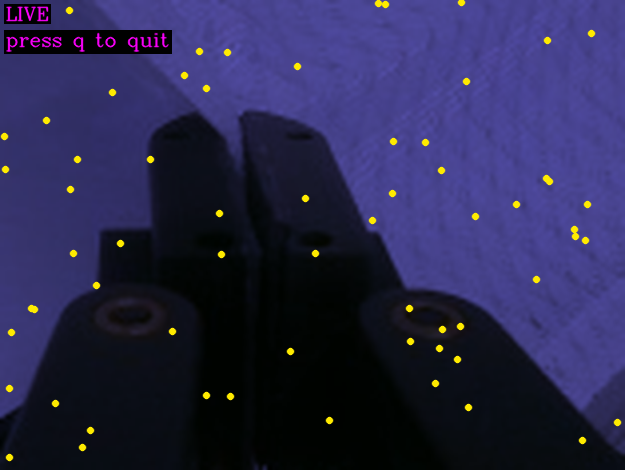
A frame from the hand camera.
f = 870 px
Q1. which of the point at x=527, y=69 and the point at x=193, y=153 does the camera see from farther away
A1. Comparing the point at x=193, y=153 and the point at x=527, y=69, the more distant object is the point at x=527, y=69.

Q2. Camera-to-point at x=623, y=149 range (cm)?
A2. The point at x=623, y=149 appears at a camera distance of 16.6cm.

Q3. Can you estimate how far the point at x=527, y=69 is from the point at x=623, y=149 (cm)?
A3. The straight-line distance between the point at x=623, y=149 and the point at x=527, y=69 is 2.2cm.

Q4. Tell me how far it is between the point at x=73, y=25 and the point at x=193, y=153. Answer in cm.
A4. The distance of the point at x=73, y=25 from the point at x=193, y=153 is about 4.1cm.

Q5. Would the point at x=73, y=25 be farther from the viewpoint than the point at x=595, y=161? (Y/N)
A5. N

